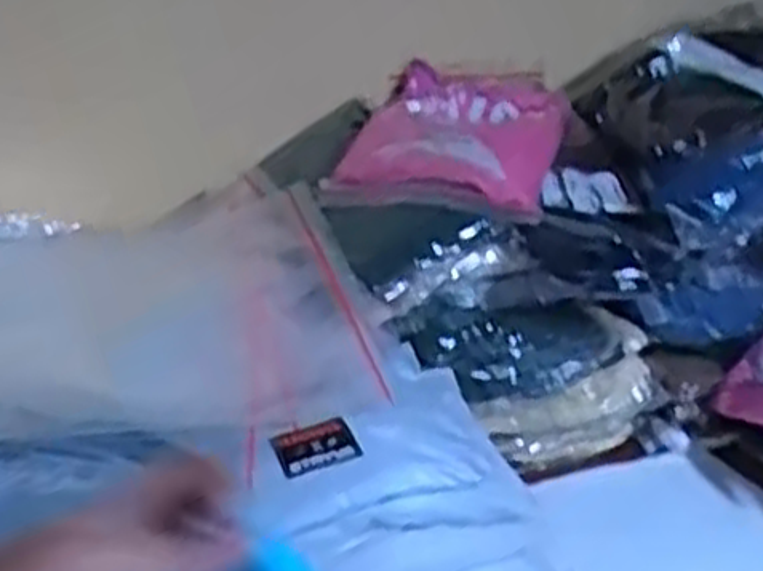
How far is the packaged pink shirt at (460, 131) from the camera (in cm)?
110.9
